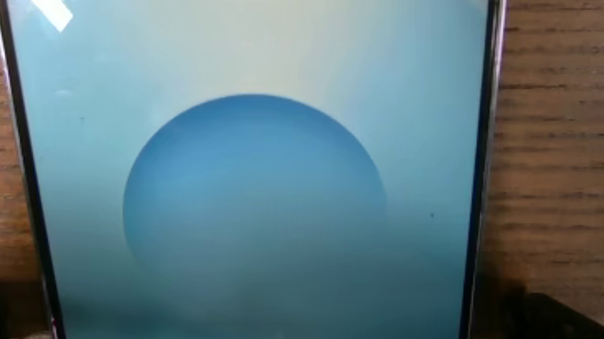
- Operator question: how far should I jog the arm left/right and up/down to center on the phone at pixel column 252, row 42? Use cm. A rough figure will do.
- Left: 0 centimetres / up: 5 centimetres
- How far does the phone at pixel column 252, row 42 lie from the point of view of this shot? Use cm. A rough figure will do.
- 8 centimetres
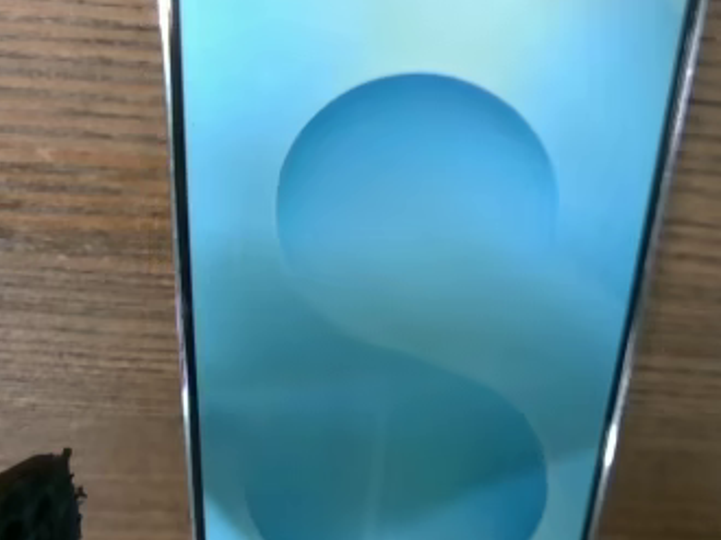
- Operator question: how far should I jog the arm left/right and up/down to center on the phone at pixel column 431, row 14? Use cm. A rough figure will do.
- Right: 0 centimetres / up: 6 centimetres
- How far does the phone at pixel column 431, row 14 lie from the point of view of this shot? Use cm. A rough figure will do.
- 9 centimetres
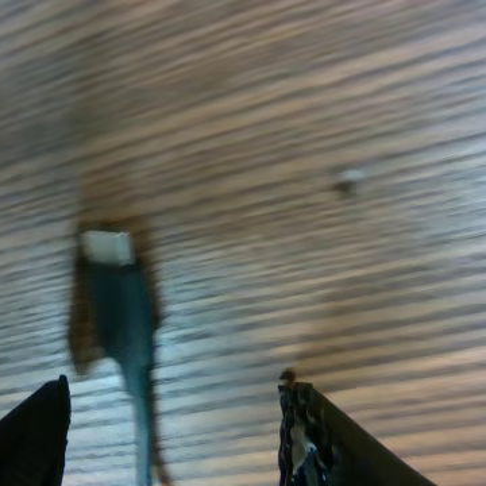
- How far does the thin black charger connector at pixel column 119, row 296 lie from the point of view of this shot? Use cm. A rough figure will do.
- 9 centimetres
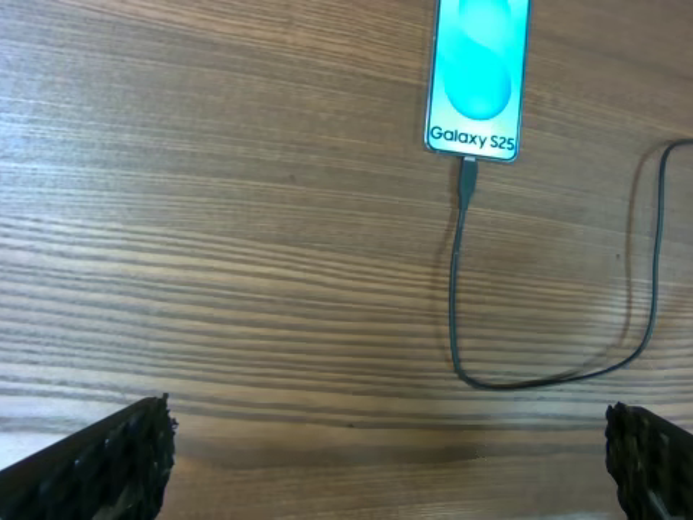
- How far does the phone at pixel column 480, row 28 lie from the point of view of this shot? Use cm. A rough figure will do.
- 33 centimetres
